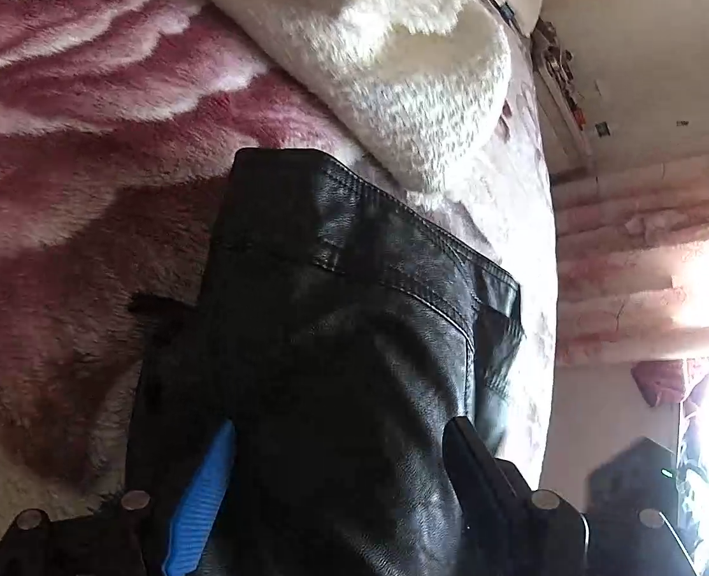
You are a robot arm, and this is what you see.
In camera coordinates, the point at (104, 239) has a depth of 12.2 cm.
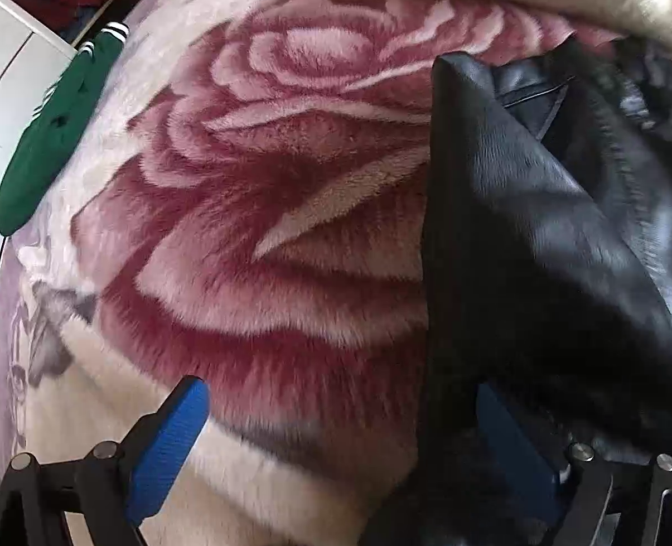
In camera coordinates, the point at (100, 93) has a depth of 35.2 cm.
